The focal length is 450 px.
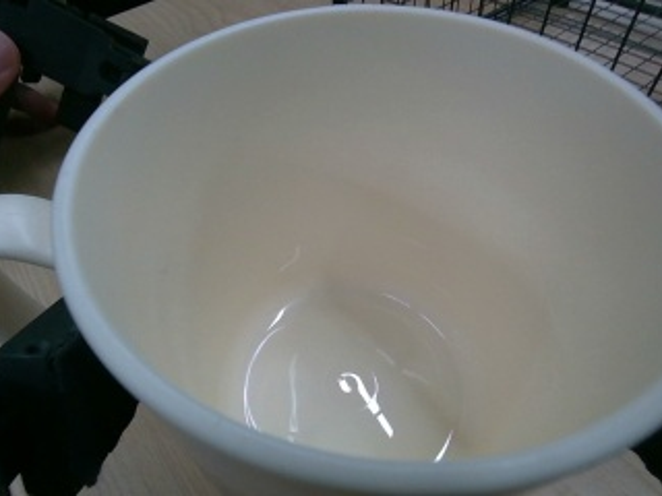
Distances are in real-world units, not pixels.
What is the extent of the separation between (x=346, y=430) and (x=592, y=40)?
28.5cm

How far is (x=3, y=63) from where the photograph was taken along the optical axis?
17.8 cm

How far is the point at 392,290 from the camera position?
0.164 metres

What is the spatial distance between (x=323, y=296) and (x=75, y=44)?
159 millimetres

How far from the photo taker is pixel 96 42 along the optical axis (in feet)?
0.649

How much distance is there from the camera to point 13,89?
240 millimetres

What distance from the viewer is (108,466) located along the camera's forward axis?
0.142 meters

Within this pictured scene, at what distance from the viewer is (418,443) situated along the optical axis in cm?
12.6

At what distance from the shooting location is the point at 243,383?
144 millimetres

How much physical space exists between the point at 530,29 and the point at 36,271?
1.068ft

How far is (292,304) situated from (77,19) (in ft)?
0.519

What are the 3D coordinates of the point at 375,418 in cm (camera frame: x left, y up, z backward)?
(-1.3, -5.1, -13.3)

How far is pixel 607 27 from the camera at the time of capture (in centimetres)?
29.1

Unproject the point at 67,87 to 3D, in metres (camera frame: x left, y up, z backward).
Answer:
(0.125, 0.076, -0.207)

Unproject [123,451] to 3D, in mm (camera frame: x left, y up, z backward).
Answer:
(68, -67, -145)

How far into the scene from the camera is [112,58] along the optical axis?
0.203m
